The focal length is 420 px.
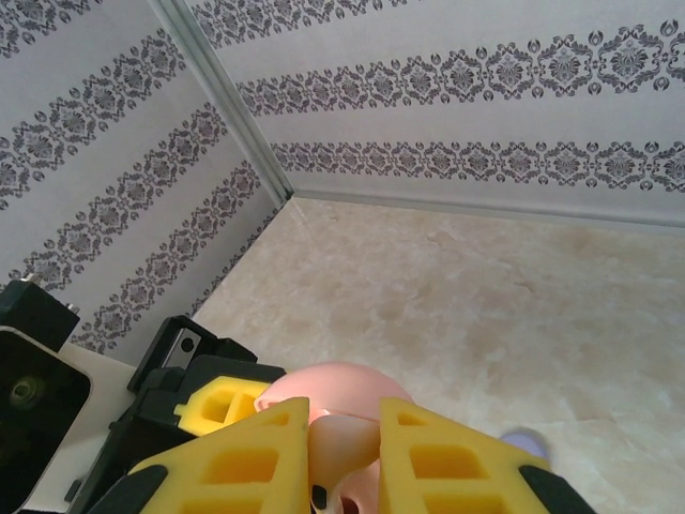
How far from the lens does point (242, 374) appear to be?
141mm

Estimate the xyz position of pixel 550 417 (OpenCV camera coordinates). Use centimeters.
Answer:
(21.0, 15.7, 42.2)

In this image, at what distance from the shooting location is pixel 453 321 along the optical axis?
540mm

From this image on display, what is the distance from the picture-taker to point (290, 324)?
25.38 inches

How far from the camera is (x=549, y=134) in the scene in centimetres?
53.1

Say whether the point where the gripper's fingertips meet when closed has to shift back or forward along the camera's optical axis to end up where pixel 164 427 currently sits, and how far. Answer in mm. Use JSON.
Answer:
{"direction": "forward", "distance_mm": 54}

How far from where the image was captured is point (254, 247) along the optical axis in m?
0.822

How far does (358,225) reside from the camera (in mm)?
745

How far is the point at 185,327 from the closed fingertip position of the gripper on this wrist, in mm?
111

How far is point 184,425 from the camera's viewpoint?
0.135m

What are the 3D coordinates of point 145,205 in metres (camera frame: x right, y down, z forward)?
(-0.340, -0.097, 0.720)

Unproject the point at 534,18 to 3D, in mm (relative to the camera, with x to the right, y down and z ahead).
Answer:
(204, -258, 443)

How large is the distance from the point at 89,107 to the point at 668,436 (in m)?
0.819

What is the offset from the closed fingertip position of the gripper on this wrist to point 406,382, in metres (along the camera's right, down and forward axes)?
(0.076, 0.111, 0.414)

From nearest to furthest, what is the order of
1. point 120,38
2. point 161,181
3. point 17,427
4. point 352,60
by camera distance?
point 17,427
point 352,60
point 120,38
point 161,181

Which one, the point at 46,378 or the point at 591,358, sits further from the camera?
the point at 591,358

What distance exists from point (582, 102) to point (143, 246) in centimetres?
69.0

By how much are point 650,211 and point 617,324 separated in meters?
0.180

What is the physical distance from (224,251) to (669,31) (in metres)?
0.750

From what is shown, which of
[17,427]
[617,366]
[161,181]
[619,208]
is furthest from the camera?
[161,181]

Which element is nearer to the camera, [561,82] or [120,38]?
[561,82]

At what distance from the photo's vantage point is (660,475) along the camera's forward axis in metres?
0.358

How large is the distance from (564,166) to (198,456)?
600mm

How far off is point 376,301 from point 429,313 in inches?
3.32

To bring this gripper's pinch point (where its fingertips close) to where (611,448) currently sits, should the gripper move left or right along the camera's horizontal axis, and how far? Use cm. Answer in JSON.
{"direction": "right", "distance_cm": 24.8}

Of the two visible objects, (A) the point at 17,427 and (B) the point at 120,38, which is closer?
(A) the point at 17,427

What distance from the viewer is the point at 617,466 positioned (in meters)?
0.374
